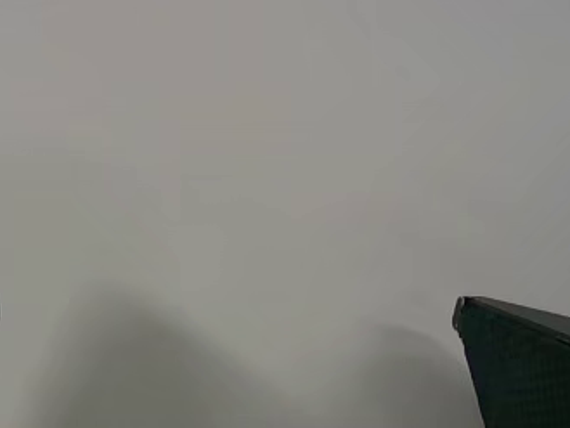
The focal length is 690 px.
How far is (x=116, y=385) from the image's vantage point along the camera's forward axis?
10.9cm

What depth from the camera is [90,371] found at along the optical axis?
0.366 ft

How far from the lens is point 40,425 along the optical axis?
103mm

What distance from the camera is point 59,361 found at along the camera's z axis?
113 mm

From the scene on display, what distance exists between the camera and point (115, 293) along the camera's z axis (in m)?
0.12

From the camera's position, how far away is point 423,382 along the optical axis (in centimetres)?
10.9

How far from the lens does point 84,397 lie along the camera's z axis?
0.11 meters

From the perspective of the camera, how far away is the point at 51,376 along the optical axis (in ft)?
0.36
